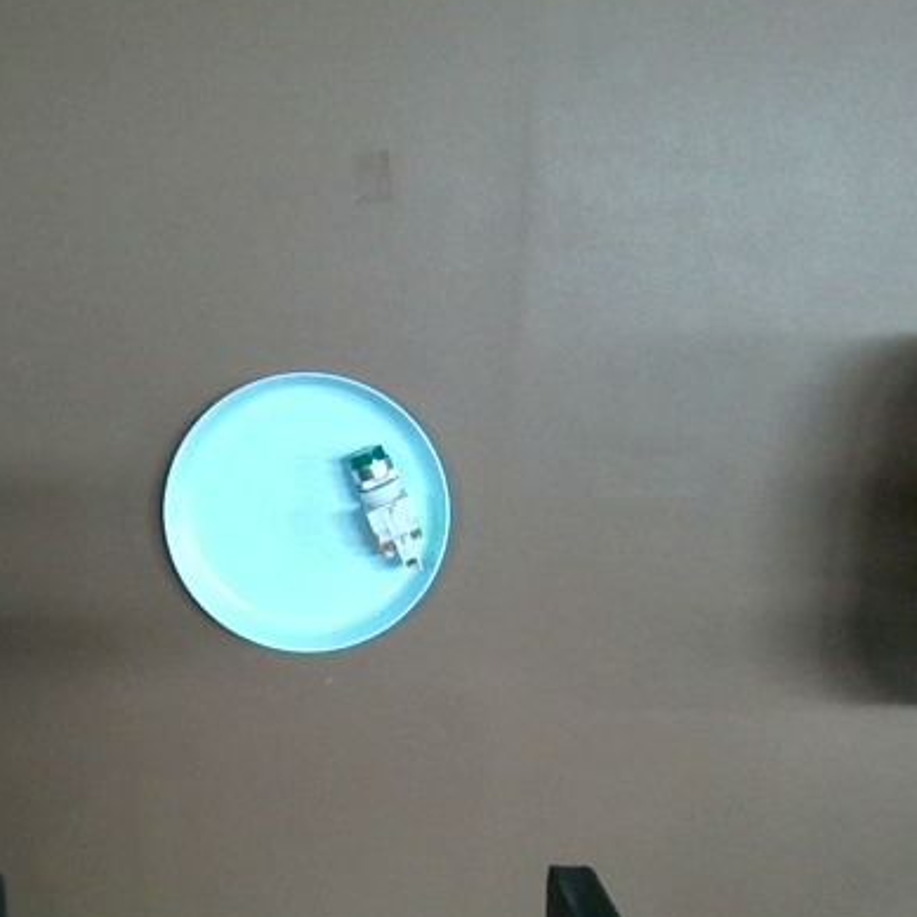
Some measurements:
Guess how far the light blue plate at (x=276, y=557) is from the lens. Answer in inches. ~24.0 inches
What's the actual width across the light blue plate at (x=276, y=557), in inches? ~7.3 inches
